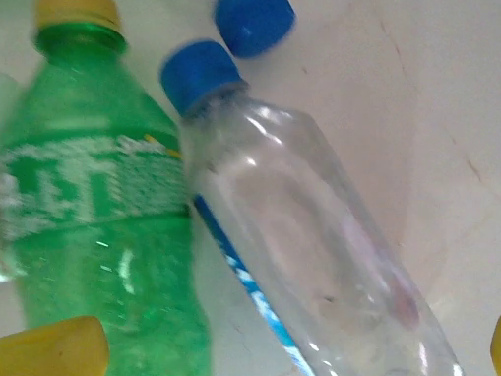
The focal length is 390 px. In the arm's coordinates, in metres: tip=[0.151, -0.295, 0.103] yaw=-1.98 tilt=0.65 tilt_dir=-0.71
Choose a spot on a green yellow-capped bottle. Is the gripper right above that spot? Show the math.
Green yellow-capped bottle: at (105, 251)
Spot straight below the gripper: (274, 313)
Gap right in the picture ≈ -0.053 m
Gap up in the picture ≈ 0.021 m
Picture right, in the arm's axes = (cos(yaw), sin(yaw)) = (cos(-1.98), sin(-1.98)) = (-0.398, -0.917)
Picture up, in the arm's axes = (-sin(yaw), cos(yaw)) = (0.917, -0.398)
Move = gap right * picture right + gap up * picture up = -0.053 * (-0.398, -0.917) + 0.021 * (0.917, -0.398) = (0.040, 0.040) m
New position = tip + move = (0.151, -0.295) + (0.040, 0.040) = (0.191, -0.255) m
Distance to move = sqrt(0.040^2 + 0.040^2) = 0.057 m
Lined up (within 0.02 m)? 0.057 >= 0.02, so no
